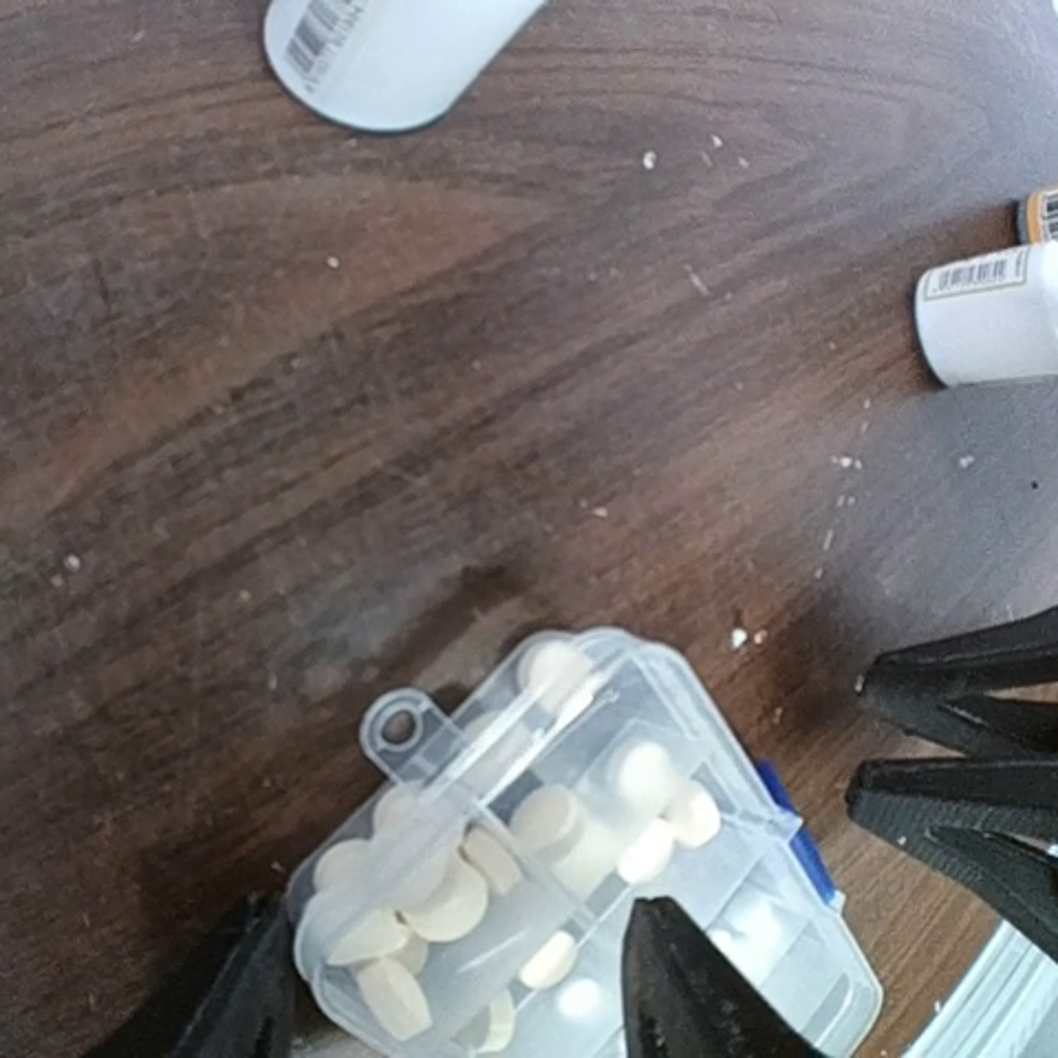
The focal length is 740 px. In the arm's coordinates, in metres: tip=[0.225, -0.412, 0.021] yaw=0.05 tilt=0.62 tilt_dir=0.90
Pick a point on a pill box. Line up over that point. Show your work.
Pill box: pixel (589, 783)
Spot straight below the gripper: (457, 936)
Gap right in the picture ≈ 0.019 m
Gap up in the picture ≈ 0.020 m
Picture right, in the arm's axes = (cos(yaw), sin(yaw)) = (cos(0.05), sin(0.05)) = (0.999, 0.050)
Picture up, in the arm's axes = (-sin(yaw), cos(yaw)) = (-0.050, 0.999)
Move = gap right · picture right + gap up · picture up = 0.019 · (0.999, 0.050) + 0.020 · (-0.050, 0.999) = (0.018, 0.021) m
New position = tip + move = (0.225, -0.412) + (0.018, 0.021) = (0.243, -0.391) m
Distance to move = √(0.018² + 0.021²) = 0.028 m
Already lined up (within 0.02 m)? 0.028 ≥ 0.02, so no
